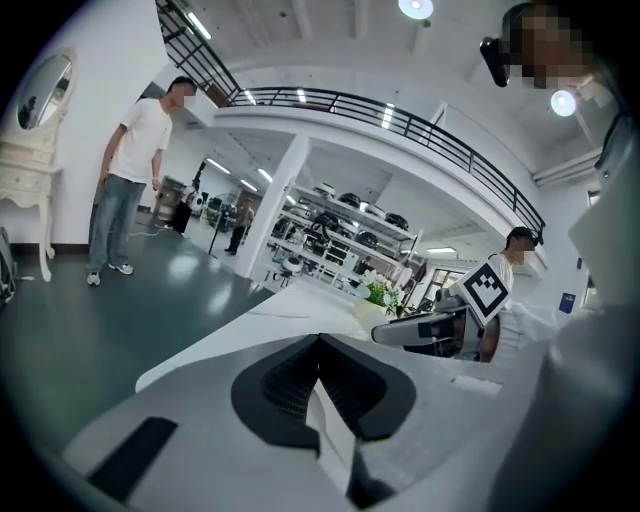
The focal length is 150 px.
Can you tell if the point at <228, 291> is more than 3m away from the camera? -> No.
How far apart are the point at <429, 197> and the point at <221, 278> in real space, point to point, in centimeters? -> It's about 353.0cm.
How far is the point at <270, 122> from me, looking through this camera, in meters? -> About 1.959m.
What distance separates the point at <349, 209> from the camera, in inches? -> About 77.9in.
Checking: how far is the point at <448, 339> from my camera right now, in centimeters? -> Its depth is about 14.8cm.
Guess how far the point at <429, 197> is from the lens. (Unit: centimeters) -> 220.3cm or so.
